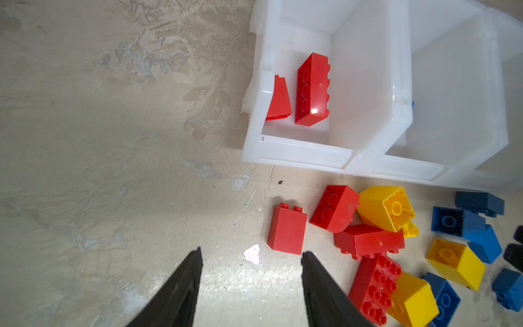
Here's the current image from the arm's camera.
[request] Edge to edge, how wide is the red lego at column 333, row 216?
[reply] 3.7 centimetres.
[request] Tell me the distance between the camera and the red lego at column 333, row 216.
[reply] 17.7 centimetres.
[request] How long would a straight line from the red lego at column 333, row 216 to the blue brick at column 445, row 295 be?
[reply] 18.0 centimetres.
